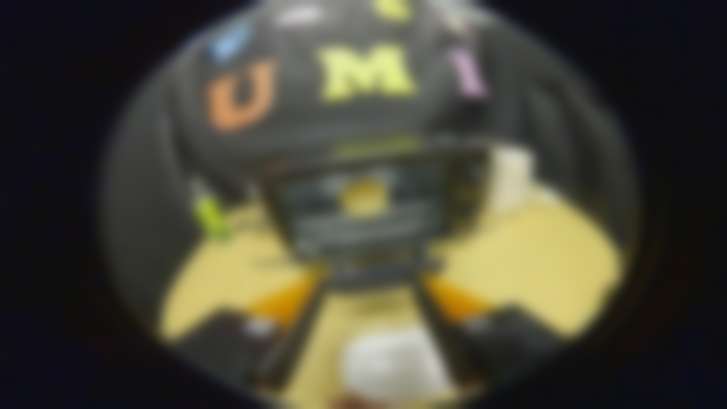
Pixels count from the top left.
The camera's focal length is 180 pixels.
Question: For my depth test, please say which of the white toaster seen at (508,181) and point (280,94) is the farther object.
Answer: point (280,94)

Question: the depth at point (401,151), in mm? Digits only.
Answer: 207

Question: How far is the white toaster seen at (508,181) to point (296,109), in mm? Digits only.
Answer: 656

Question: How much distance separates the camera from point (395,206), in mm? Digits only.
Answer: 362

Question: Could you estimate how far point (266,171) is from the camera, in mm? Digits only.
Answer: 212

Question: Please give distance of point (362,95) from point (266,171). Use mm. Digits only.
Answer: 505

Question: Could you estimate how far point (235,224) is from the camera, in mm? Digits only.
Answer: 459

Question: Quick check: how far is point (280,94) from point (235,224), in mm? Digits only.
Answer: 524

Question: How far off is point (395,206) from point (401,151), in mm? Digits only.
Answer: 172

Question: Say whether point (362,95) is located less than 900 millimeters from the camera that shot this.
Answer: yes

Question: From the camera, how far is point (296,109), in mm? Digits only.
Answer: 496

